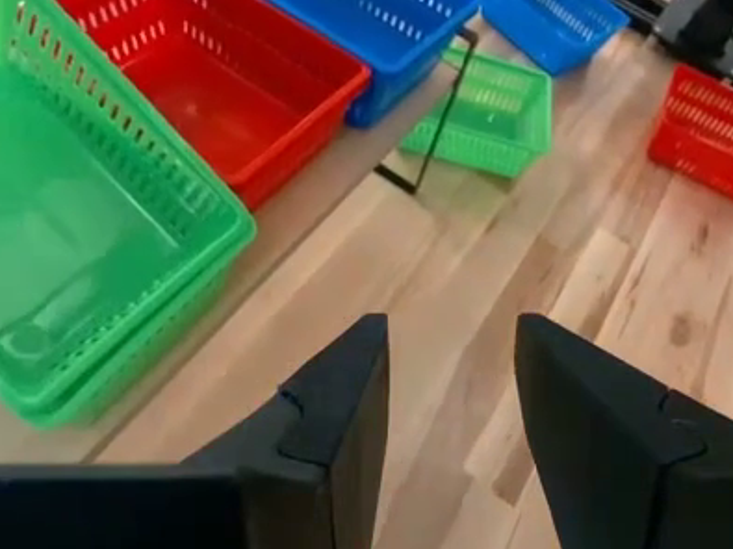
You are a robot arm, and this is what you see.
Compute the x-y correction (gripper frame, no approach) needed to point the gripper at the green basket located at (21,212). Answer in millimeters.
Left: 175mm and down: 21mm.
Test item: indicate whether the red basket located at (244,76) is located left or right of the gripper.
Left.
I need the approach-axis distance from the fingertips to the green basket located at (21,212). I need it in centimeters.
14.6cm.
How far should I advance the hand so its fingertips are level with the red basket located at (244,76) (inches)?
11.0in.
